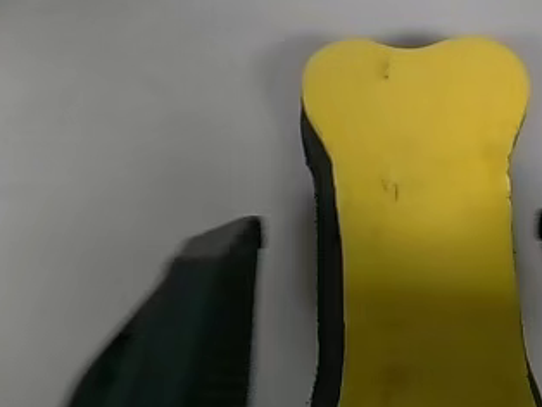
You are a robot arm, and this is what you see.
Is it the case that the yellow eraser at (427, 266) is closer to the camera than the surface at (302, 9)?
yes
Checking: how far is the surface at (280, 194) from my camera right now?
approximately 124 mm
Kindly provide the distance between the surface at (280, 194) and the yellow eraser at (427, 266).
approximately 35 mm
Please report the distance between the lens and the surface at (444, 381).
approximately 95 mm
What distance separates the surface at (492, 330) from the camera?
approximately 96 mm
what is distance of the surface at (140, 156) to the camera
approximately 126 mm
Next, the distance between the surface at (444, 381) and the surface at (366, 107).
approximately 42 mm
